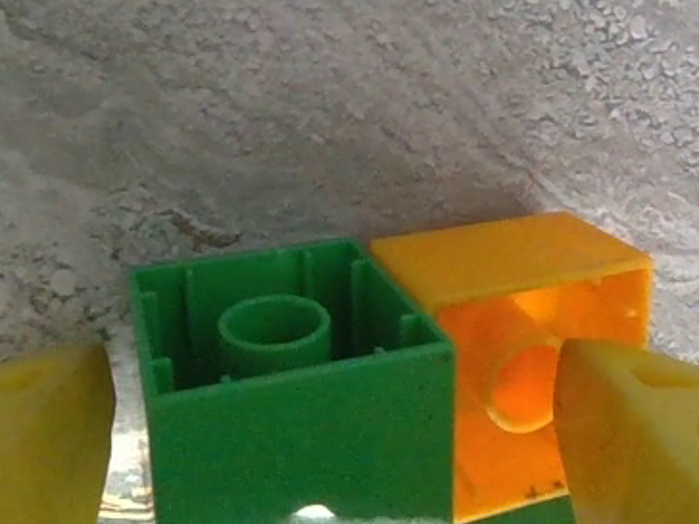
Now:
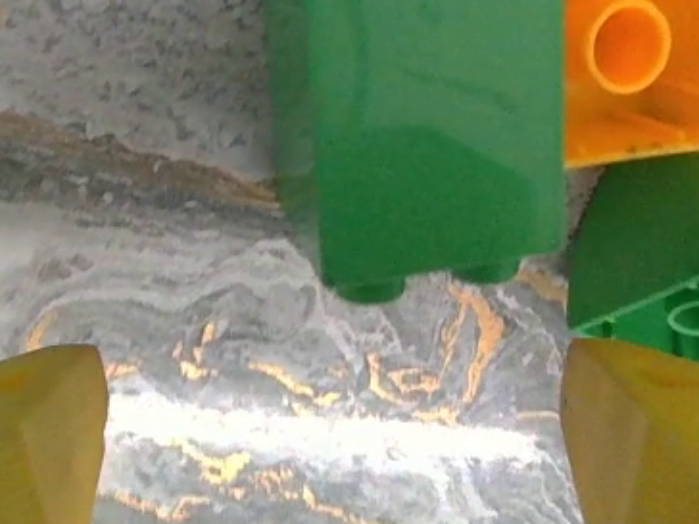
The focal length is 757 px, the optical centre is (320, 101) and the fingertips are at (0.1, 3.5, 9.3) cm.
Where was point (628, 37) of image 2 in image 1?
[532, 374]
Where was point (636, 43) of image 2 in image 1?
[540, 379]
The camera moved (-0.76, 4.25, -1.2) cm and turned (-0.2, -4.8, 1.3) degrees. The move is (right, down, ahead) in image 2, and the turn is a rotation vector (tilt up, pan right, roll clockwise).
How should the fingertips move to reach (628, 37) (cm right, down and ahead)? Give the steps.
In image 1: (532, 374)
Lens distortion: small
Without the rotation = (532, 374) rotated by (0.2, 4.8, -1.3) degrees = (608, 373)
Parallax in y = 373 - 37 = 336 px
Pixels from centre = 373 - 101 = 272 px
Depth = (focal length × move down - pixels from centre × move ahead) / parallax = (757 × 4.25 - 272 × (-1.2)) / 336 = (3217.25 - (-326.4)) / 336 = 3543.65 / 336 = 10.5 cm
Right of the camera = (x - centre x) × depth / focal length = (628 - 320) × 10.5 / 757 = 4.3 cm
Down from the camera = (y - centre y) × depth / focal length = (37 - 101) × 10.5 / 757 = -0.9 cm
From the fingertips = (right, down, depth) - fingertips = (4.3, -0.9, 10.5) - (0.1, 3.5, 9.3) = (4.2, -4.4, 1.2) cm
Between the fingers? no
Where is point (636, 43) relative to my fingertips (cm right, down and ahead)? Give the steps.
In image 1: (540, 379)
Lens distortion: small
Without the rotation = (540, 379) rotated by (0.2, 4.8, -1.3) degrees = (617, 378)
Parallax in y = 378 - 43 = 335 px
Pixels from centre = 378 - 101 = 277 px
Depth = (focal length × move down - pixels from centre × move ahead) / parallax = (757 × 4.25 - 277 × (-1.2)) / 335 = (3217.25 - (-332.4)) / 335 = 3549.65 / 335 = 10.6 cm
Right of the camera = (x - centre x) × depth / focal length = (636 - 320) × 10.6 / 757 = 4.4 cm
Down from the camera = (y - centre y) × depth / focal length = (43 - 101) × 10.6 / 757 = -0.8 cm
From the fingertips = (right, down, depth) - fingertips = (4.4, -0.8, 10.6) - (0.1, 3.5, 9.3) = (4.3, -4.3, 1.3) cm
Between the fingers? no
